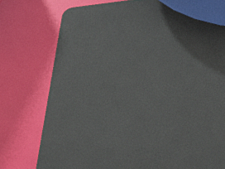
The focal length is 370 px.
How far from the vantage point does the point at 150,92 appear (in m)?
0.28

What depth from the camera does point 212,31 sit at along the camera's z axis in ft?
0.99

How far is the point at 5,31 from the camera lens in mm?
357

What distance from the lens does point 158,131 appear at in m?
0.27

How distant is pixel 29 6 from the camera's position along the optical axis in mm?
368

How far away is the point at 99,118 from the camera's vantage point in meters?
0.28

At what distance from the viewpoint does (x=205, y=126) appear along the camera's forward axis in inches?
10.30
